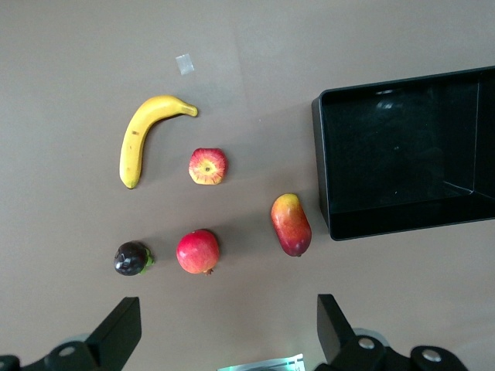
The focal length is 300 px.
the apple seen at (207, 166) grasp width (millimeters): 65
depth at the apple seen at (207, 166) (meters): 0.50
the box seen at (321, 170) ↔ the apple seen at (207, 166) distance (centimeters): 19
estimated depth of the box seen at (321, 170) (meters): 0.51
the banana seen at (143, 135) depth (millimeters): 516
